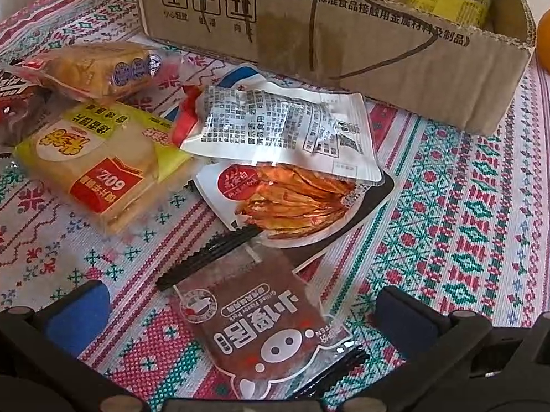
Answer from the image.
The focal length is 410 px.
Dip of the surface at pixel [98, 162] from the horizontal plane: 6 deg
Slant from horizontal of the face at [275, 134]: 56 deg
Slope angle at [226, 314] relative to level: 4 deg
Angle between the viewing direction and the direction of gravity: 39 deg
